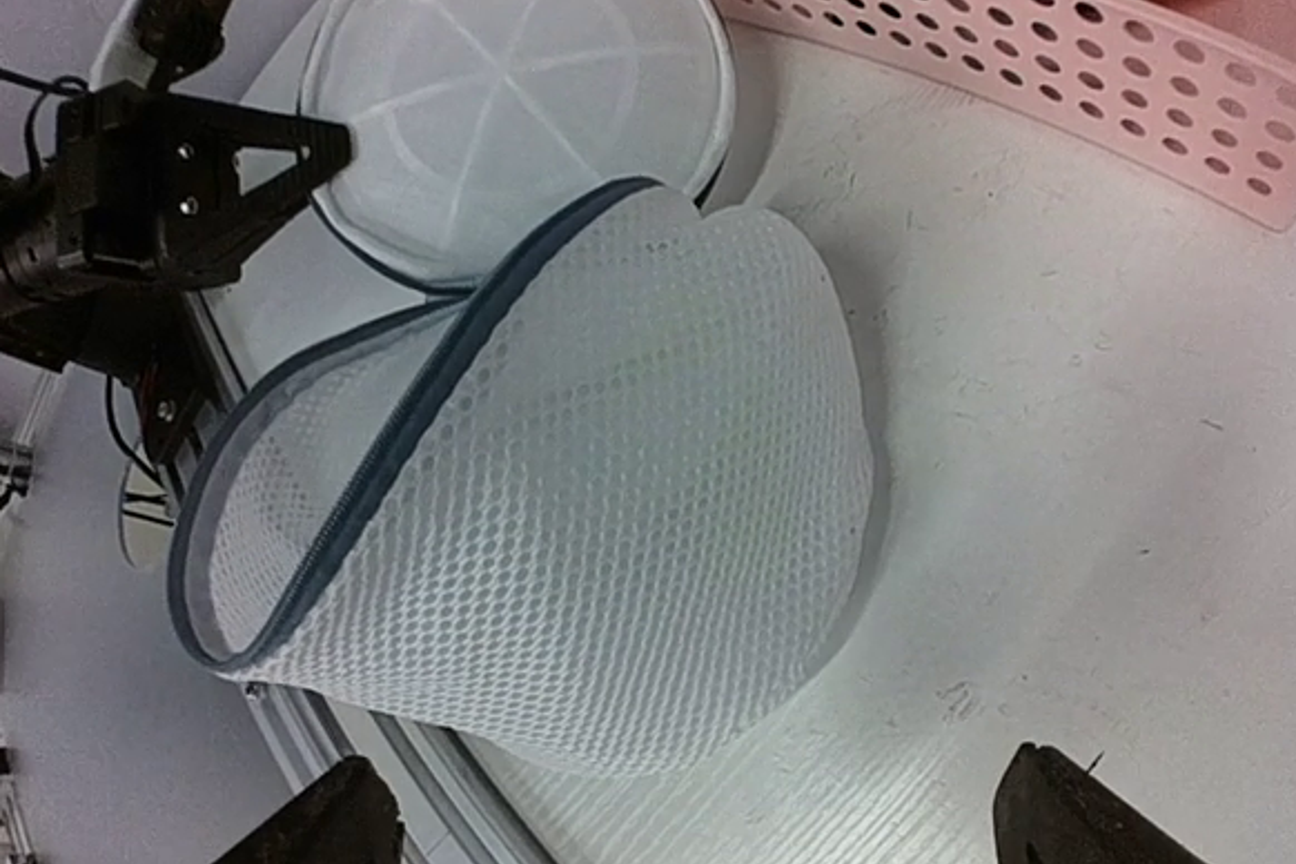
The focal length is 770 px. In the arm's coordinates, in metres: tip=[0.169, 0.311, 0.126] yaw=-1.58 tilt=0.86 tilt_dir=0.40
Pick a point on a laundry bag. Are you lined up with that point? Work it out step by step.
Laundry bag: pixel (546, 513)
Spot straight below the gripper: (891, 721)
Gap right in the picture ≈ -0.041 m
Gap up in the picture ≈ 0.048 m
Picture right, in the arm's axes = (cos(yaw), sin(yaw)) = (cos(-1.58), sin(-1.58)) = (-0.009, -1.000)
Picture up, in the arm's axes = (-sin(yaw), cos(yaw)) = (1.000, -0.009)
Move = gap right * picture right + gap up * picture up = -0.041 * (-0.009, -1.000) + 0.048 * (1.000, -0.009) = (0.048, 0.041) m
New position = tip + move = (0.169, 0.311) + (0.048, 0.041) = (0.217, 0.352) m
Distance to move = sqrt(0.048^2 + 0.041^2) = 0.063 m
Lined up (within 0.02 m)? 0.063 >= 0.02, so no
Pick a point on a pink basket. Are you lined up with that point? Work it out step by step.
Pink basket: pixel (1239, 96)
Spot straight below the gripper: (891, 721)
Gap right in the picture ≈ 0.123 m
Gap up in the picture ≈ 0.146 m
Picture right, in the arm's axes = (cos(yaw), sin(yaw)) = (cos(-1.58), sin(-1.58)) = (-0.009, -1.000)
Picture up, in the arm's axes = (-sin(yaw), cos(yaw)) = (1.000, -0.009)
Move = gap right * picture right + gap up * picture up = 0.123 * (-0.009, -1.000) + 0.146 * (1.000, -0.009) = (0.145, -0.124) m
New position = tip + move = (0.169, 0.311) + (0.145, -0.124) = (0.314, 0.187) m
Distance to move = sqrt(0.145^2 + (-0.124)^2) = 0.191 m
Lined up (within 0.02 m)? 0.191 >= 0.02, so no
